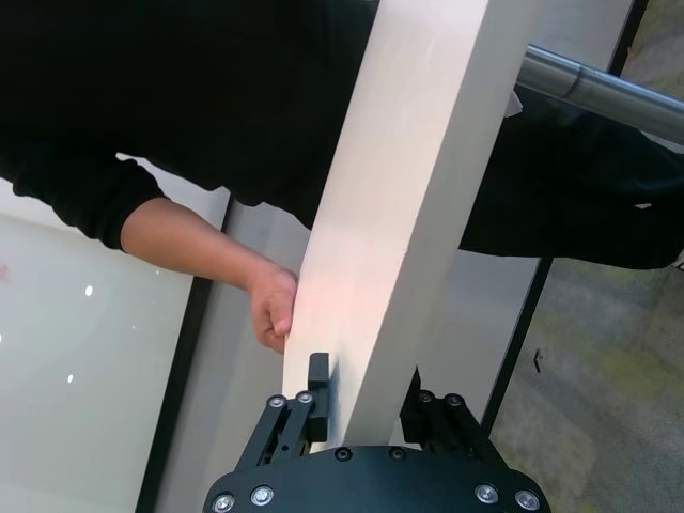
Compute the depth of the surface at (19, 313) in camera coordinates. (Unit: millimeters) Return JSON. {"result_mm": 1131}
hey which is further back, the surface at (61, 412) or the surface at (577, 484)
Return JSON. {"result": "surface at (61, 412)"}
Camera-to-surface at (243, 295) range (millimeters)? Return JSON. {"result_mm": 1238}
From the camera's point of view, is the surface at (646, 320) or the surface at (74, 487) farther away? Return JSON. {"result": "surface at (74, 487)"}
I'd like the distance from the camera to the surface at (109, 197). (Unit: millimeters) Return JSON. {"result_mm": 521}
